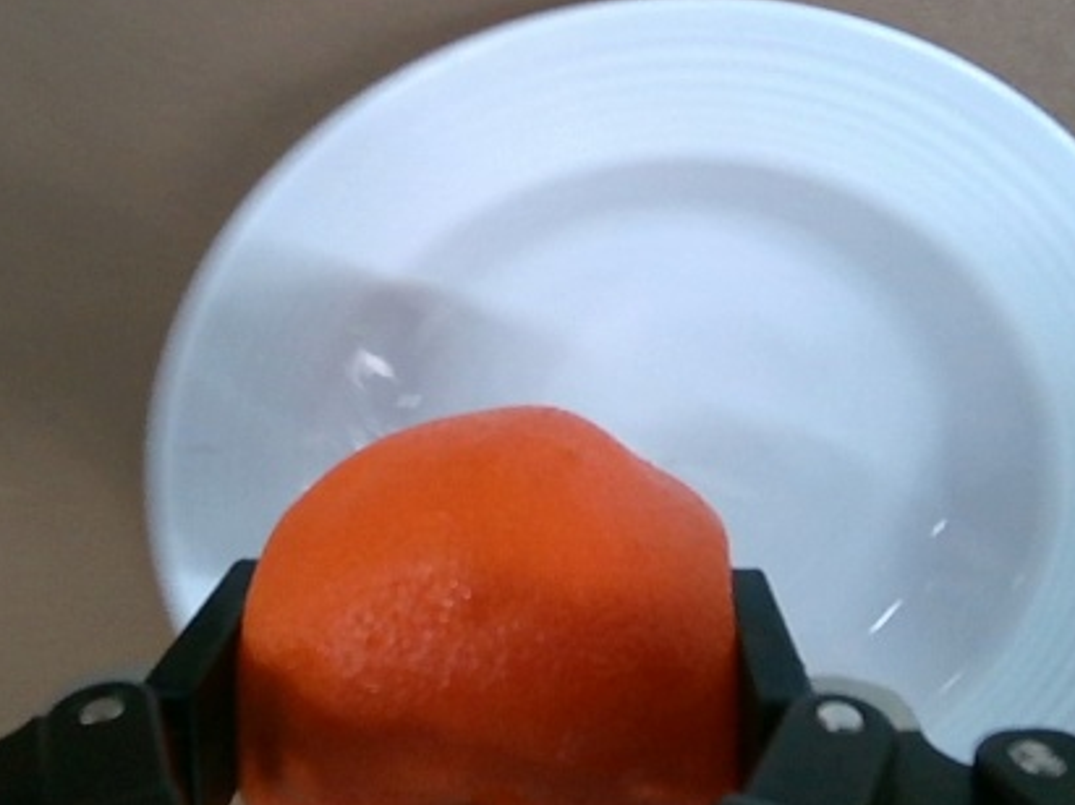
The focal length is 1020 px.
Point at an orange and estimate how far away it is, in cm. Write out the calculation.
Location: (487, 631)
Opposite edges: (241, 642), (736, 642)
Span in pixels = 736 - 241 = 495 px
Actual span ≈ 6.3 cm
Depth = focal length * actual span / span in pixels = 1020 * 6.3 / 495 = 13.0 cm
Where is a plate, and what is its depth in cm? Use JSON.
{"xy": [759, 236], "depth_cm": 21.1}
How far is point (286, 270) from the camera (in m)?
0.198
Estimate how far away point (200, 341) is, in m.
0.201
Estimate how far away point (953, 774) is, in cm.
11.0
